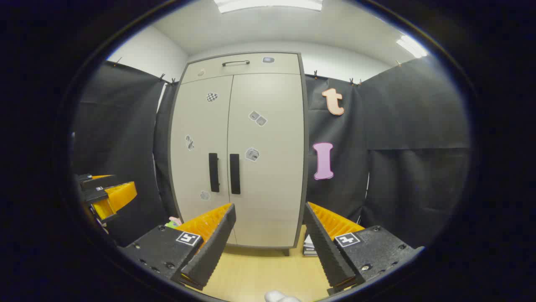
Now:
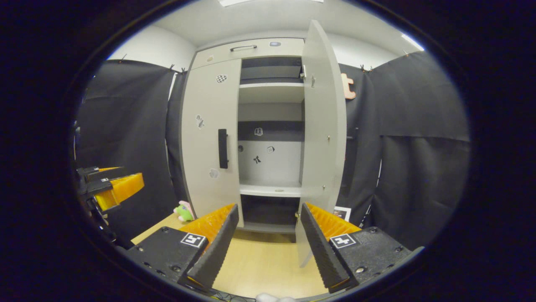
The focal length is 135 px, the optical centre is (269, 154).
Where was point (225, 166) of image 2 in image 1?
[216, 189]
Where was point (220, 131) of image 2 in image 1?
[211, 155]
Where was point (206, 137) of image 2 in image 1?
[196, 158]
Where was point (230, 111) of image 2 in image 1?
[221, 133]
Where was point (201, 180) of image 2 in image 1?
[192, 201]
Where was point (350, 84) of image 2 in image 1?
[338, 100]
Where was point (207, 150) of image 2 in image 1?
[197, 172]
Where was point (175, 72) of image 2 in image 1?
[165, 82]
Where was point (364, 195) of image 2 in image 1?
[353, 207]
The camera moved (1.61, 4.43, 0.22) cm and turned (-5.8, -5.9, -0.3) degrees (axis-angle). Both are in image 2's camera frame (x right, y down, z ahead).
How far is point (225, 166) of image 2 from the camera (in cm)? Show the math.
Match in image 1: (216, 189)
Lens distortion: too large to triangulate
Depth ≈ 43.6 cm
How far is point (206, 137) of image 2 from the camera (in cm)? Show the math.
Match in image 1: (196, 158)
Lens distortion: too large to triangulate
Depth ≈ 45.7 cm
